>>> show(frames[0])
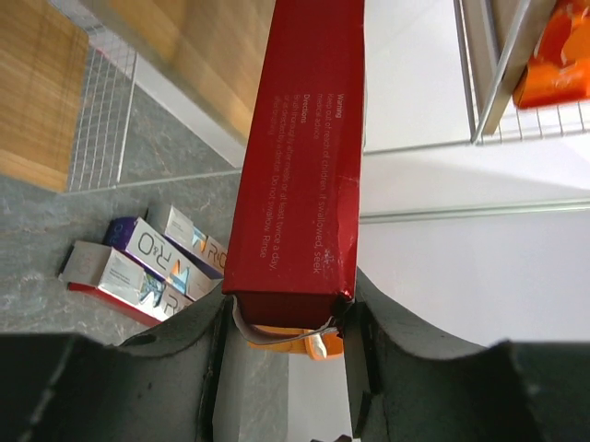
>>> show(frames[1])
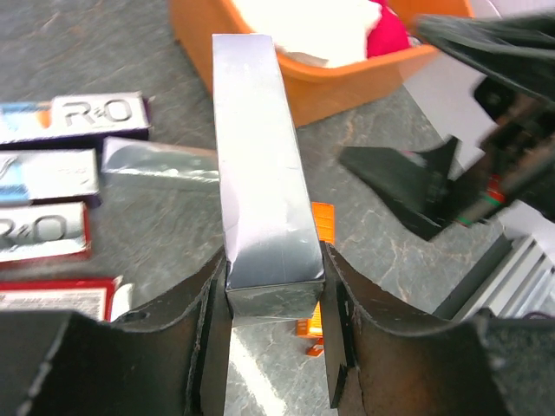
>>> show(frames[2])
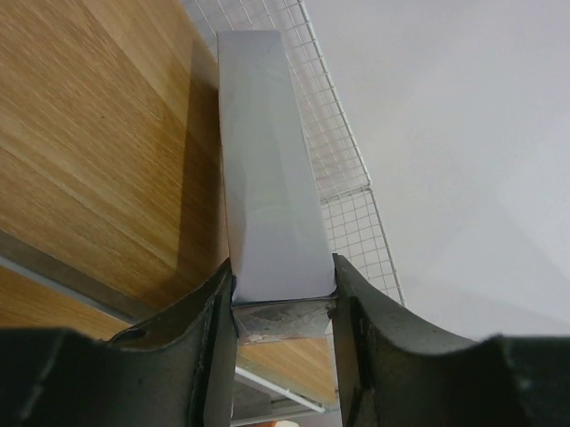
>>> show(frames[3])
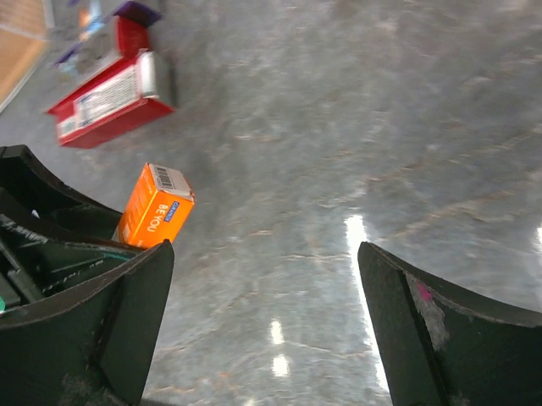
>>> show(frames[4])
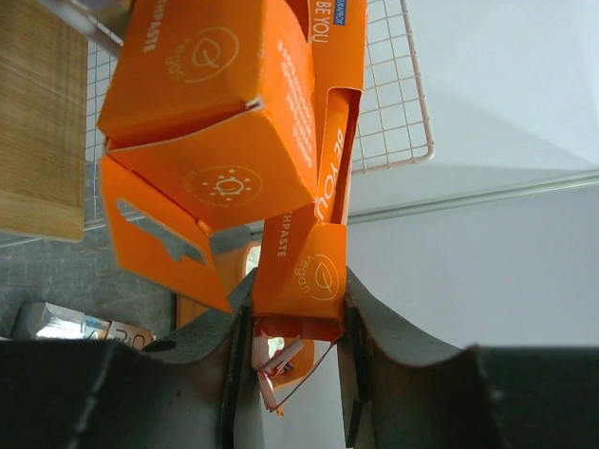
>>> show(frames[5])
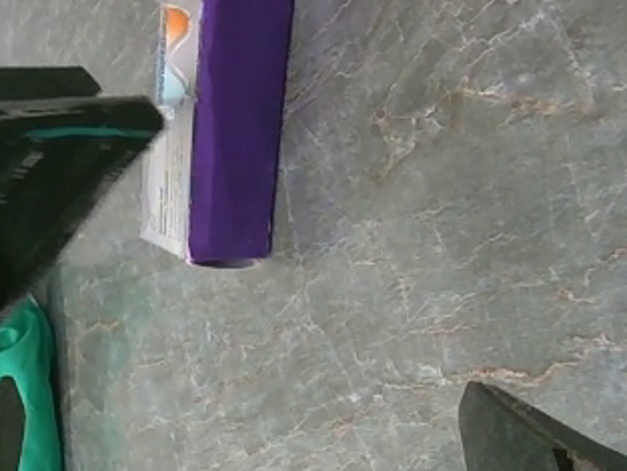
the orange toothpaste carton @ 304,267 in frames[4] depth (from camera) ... 10.8 centimeters
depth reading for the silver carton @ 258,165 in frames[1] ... 14.6 centimeters
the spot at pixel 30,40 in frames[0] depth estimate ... 34.5 centimeters
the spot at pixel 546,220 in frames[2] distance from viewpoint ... 46.0 centimeters
